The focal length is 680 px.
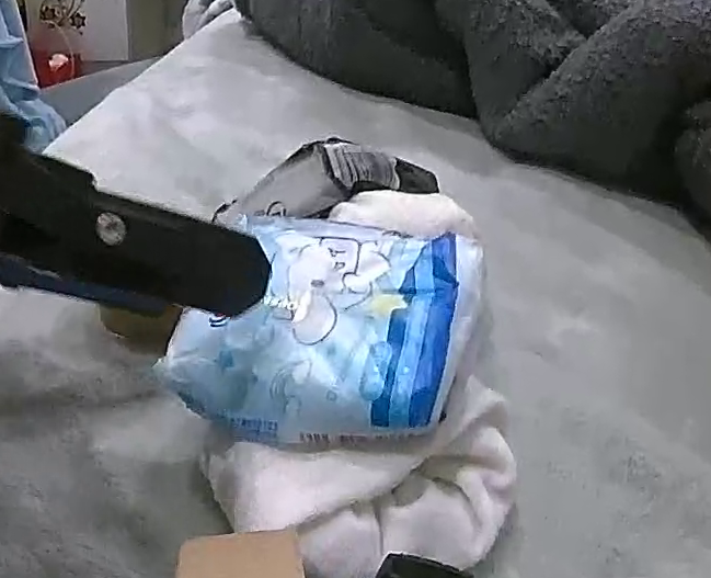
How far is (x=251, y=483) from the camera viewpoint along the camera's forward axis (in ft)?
0.47

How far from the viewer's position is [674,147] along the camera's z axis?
1.197 feet

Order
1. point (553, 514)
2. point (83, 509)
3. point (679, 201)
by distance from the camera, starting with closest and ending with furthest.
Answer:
point (83, 509) → point (553, 514) → point (679, 201)

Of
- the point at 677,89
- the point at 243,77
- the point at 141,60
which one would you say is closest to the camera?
the point at 677,89

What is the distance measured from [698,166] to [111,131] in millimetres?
336

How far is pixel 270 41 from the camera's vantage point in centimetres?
55.9

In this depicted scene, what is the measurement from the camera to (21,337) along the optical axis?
20.8 cm

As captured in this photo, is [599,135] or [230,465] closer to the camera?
[230,465]

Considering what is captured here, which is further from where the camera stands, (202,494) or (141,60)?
(141,60)

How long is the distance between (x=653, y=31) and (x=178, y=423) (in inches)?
12.69

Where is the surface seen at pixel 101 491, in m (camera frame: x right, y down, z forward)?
(-0.066, 0.052, 0.161)

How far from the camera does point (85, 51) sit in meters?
1.63

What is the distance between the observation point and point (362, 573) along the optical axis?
0.14 meters

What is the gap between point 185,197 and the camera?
0.992ft

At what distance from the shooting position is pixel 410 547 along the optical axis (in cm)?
14.0

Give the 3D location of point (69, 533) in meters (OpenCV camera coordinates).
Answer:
(-0.071, 0.059, 0.148)

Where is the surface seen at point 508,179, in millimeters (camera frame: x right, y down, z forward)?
(86, -63, 367)

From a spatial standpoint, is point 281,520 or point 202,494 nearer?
point 281,520

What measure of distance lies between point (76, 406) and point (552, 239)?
8.94 inches

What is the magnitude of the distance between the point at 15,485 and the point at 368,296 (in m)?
0.10

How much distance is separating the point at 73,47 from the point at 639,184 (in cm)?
163.1

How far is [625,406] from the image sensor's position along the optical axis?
221 millimetres

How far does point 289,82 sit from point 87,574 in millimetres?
383
